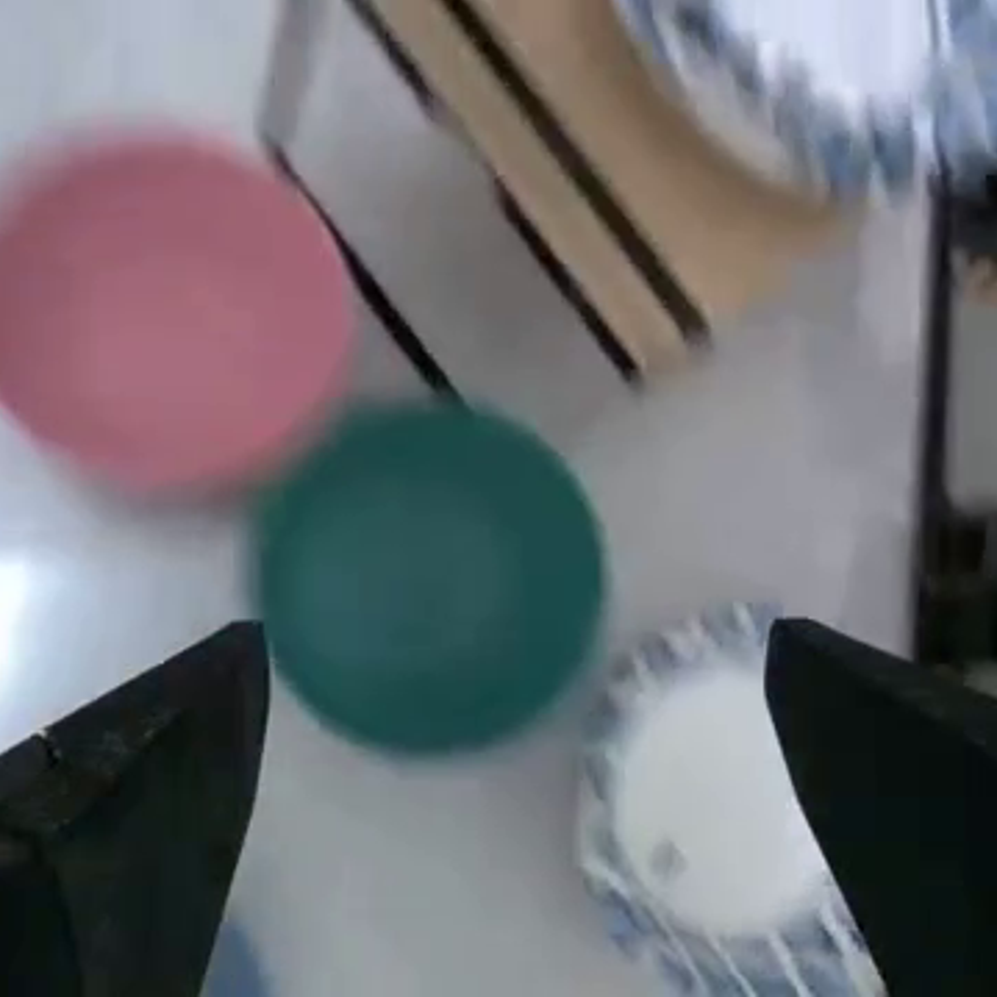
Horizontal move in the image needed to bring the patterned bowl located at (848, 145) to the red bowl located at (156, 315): left.
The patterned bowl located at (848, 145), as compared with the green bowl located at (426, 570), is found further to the right in the image.
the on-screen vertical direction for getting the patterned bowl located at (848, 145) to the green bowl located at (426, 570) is down
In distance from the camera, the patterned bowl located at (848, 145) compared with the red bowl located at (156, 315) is closer.
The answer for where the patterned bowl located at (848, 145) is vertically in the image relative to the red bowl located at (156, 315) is up.
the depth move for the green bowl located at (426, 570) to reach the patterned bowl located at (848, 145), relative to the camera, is closer
